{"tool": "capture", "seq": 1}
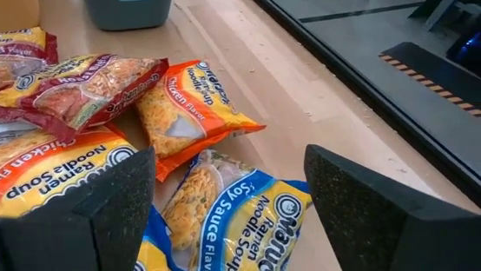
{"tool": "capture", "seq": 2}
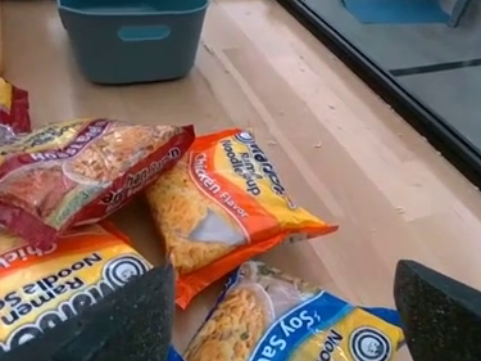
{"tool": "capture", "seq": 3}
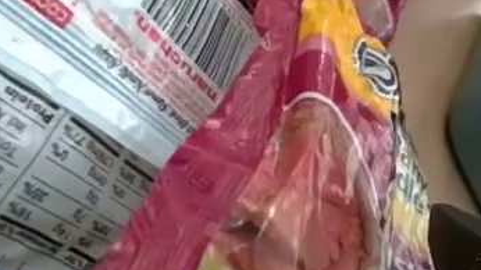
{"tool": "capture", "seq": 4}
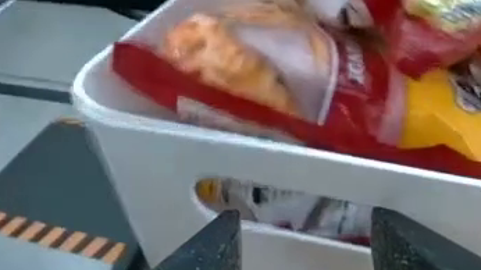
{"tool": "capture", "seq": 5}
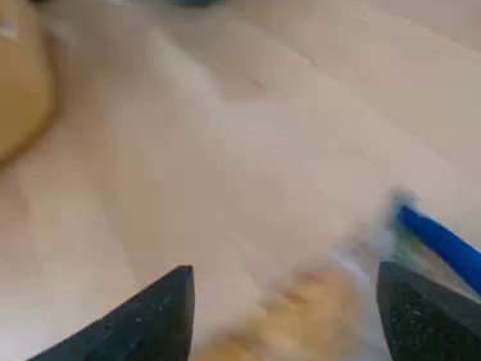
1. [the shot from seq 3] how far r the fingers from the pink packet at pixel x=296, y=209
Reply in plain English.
From the end effector fingertips to the pink packet at pixel x=296, y=209 it is 3.1 centimetres.
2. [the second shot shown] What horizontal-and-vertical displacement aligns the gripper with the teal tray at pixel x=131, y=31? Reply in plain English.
The horizontal and vertical correction to target the teal tray at pixel x=131, y=31 is 11.5 centimetres left and 8.1 centimetres up.
